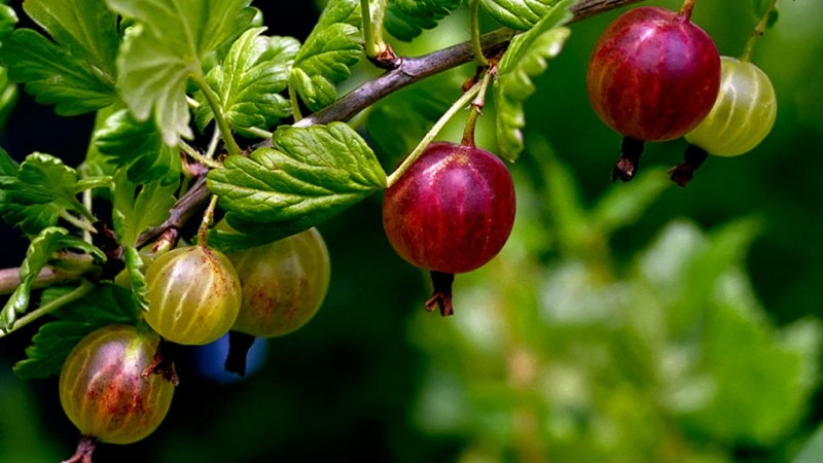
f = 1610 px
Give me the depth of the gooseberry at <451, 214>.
about 21 centimetres

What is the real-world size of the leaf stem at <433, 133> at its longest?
about 2 centimetres

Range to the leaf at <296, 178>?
about 21 centimetres

